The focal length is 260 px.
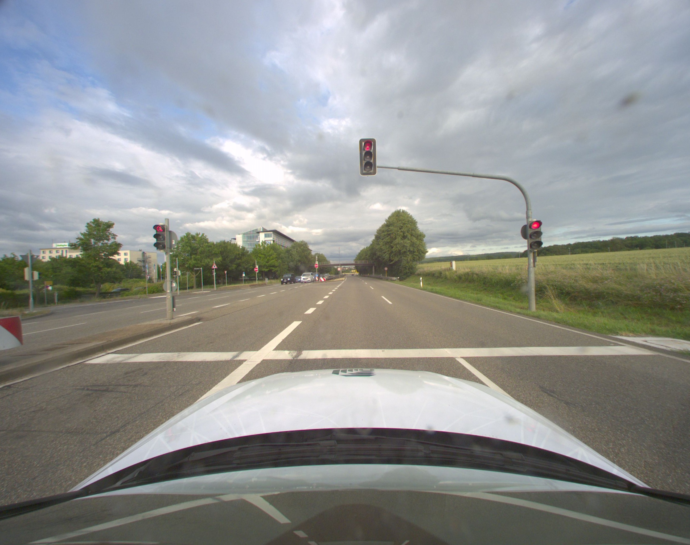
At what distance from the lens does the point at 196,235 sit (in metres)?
51.4

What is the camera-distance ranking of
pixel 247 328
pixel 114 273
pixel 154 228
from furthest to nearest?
pixel 114 273
pixel 154 228
pixel 247 328

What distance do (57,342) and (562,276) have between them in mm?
19435

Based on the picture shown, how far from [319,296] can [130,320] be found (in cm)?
970

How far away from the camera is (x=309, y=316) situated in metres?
9.21

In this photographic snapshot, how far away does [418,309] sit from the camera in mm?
10525

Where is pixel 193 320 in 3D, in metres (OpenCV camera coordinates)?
(-5.11, 1.61, 8.44)

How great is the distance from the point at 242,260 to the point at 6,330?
57.1 m

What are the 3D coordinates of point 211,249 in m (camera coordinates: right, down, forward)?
(-27.25, -4.16, 50.71)

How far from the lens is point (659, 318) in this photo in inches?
315

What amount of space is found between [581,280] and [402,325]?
10.1 metres

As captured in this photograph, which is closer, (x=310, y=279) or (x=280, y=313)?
(x=280, y=313)

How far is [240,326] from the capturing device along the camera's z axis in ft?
25.1

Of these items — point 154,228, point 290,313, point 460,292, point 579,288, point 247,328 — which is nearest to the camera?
point 247,328

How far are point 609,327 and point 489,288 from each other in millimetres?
12900

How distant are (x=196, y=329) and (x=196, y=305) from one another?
8724 mm

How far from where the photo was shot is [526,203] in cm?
1021

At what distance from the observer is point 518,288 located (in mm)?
15773

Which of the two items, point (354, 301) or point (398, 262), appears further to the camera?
point (398, 262)

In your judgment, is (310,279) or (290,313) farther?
(310,279)

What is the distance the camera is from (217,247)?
56.2 metres

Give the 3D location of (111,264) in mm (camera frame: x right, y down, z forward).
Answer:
(-40394, -1054, 43774)

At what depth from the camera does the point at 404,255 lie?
1830 inches
